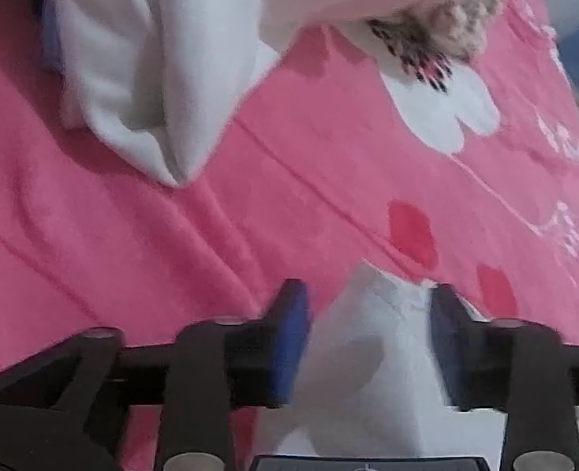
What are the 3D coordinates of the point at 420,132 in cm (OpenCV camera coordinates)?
(8.9, -7.0, 39.2)

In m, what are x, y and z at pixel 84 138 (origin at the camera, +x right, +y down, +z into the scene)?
(-0.072, -0.032, 0.195)

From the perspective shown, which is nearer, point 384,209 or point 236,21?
point 236,21

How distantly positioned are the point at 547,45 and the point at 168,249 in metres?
0.822

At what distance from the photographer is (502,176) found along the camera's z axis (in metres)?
0.456

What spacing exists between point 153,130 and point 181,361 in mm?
123

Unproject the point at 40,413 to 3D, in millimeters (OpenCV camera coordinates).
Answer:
(-35, 25, 74)

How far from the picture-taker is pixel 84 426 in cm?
7.3

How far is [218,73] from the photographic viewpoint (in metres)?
0.195

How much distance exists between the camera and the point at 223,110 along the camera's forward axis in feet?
0.685

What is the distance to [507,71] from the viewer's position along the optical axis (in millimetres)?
592

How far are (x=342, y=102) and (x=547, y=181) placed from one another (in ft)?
0.953

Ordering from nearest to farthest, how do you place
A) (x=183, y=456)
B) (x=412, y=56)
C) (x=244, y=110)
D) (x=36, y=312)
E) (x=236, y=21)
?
(x=183, y=456)
(x=36, y=312)
(x=236, y=21)
(x=244, y=110)
(x=412, y=56)

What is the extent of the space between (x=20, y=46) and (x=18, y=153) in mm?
43

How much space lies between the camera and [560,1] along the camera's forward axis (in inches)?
61.84

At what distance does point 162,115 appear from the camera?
0.196 m

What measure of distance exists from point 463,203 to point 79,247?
284 millimetres

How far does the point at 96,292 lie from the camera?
0.176 meters

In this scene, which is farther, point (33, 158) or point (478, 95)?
point (478, 95)

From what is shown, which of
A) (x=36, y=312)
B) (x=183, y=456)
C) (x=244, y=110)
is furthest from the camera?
(x=244, y=110)

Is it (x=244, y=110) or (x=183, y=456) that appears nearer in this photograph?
(x=183, y=456)

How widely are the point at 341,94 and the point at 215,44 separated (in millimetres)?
155

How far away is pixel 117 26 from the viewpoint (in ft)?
0.563
